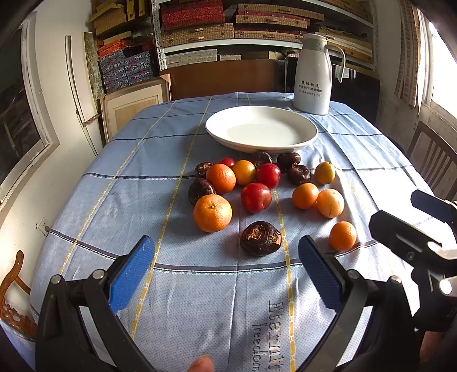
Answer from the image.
> With 12 o'clock as straight ahead, which is closer to the direction of the white jug for a viewer in front of the camera looking back at it: 9 o'clock or 3 o'clock?
9 o'clock
> If this image were rotated a full 360 degrees, on which side of the white jug would the large orange at <211, 209> be, right or left?
left
> Which of the white jug or the red fruit at <256, 195> would a wiper moving upward from the image's bottom border reach sooner?
the red fruit
> After rotating the image 180 degrees, would the large orange at <211, 209> be shown higher than the white jug?
yes
> If the two objects were actually the same size, which would look smaller in the image, the red fruit at <256, 195> or the white jug?
the white jug
